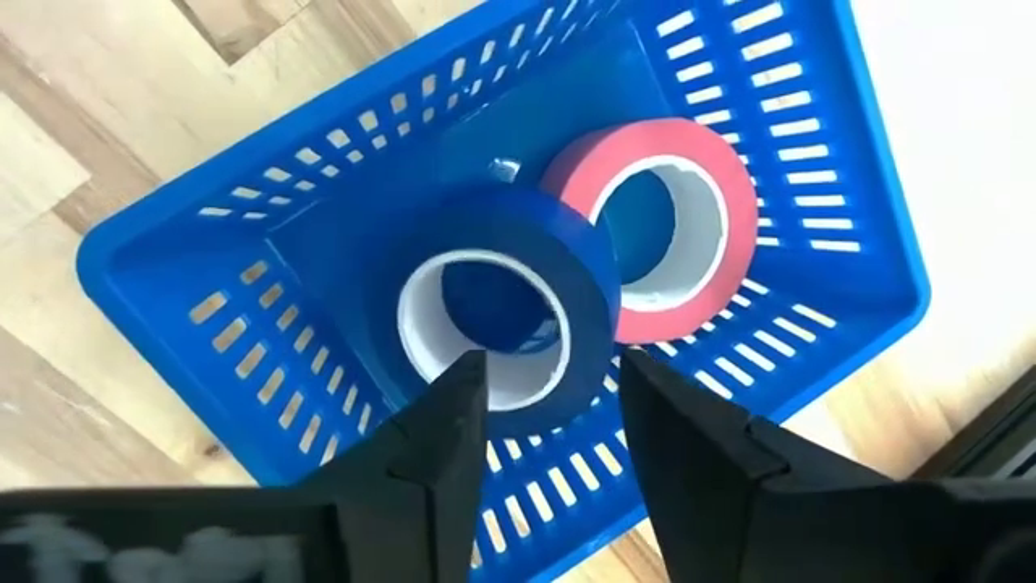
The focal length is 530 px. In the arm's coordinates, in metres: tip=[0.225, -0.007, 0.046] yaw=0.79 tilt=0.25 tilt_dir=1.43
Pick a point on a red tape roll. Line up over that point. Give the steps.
Red tape roll: pixel (713, 185)
Where the gripper would land: (518, 319)
Offset right in the image ≈ 0.051 m
Offset up in the image ≈ 0.038 m
Image right, in the arm's axes = (cos(yaw), sin(yaw)) = (cos(0.79), sin(0.79)) = (0.704, 0.710)
Image up, in the arm's axes = (-sin(yaw), cos(yaw)) = (-0.710, 0.704)
Move = offset right × image right + offset up × image up = 0.051 × (0.704, 0.710) + 0.038 × (-0.710, 0.704) = (0.009, 0.063) m
New position = tip + move = (0.225, -0.007) + (0.009, 0.063) = (0.234, 0.056) m
Length of the move = √(0.009² + 0.063²) = 0.064 m
Lined up before the move (within 0.02 m)? 0.064 ≥ 0.02, so no
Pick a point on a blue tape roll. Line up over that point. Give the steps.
Blue tape roll: pixel (559, 266)
Where the gripper would land: (518, 319)
Offset right in the image ≈ 0.002 m
Offset up in the image ≈ 0.021 m
Image right, in the arm's axes = (cos(yaw), sin(yaw)) = (cos(0.79), sin(0.79)) = (0.704, 0.710)
Image up, in the arm's axes = (-sin(yaw), cos(yaw)) = (-0.710, 0.704)
Move = offset right × image right + offset up × image up = 0.002 × (0.704, 0.710) + 0.021 × (-0.710, 0.704) = (-0.014, 0.016) m
New position = tip + move = (0.225, -0.007) + (-0.014, 0.016) = (0.211, 0.009) m
Length of the move = √((-0.014)² + 0.016²) = 0.021 m
Lined up before the move (within 0.02 m)? 0.021 ≥ 0.02, so no
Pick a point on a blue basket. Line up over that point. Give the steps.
Blue basket: pixel (195, 266)
Where the gripper would land: (518, 319)
Offset right in the image ≈ -0.076 m
Offset up in the image ≈ 0.022 m
Image right, in the arm's axes = (cos(yaw), sin(yaw)) = (cos(0.79), sin(0.79)) = (0.704, 0.710)
Image up, in the arm's axes = (-sin(yaw), cos(yaw)) = (-0.710, 0.704)
Move = offset right × image right + offset up × image up = -0.076 × (0.704, 0.710) + 0.022 × (-0.710, 0.704) = (-0.069, -0.038) m
New position = tip + move = (0.225, -0.007) + (-0.069, -0.038) = (0.156, -0.045) m
Length of the move = √((-0.069)² + (-0.038)²) = 0.079 m
Lined up before the move (within 0.02 m)? 0.079 ≥ 0.02, so no
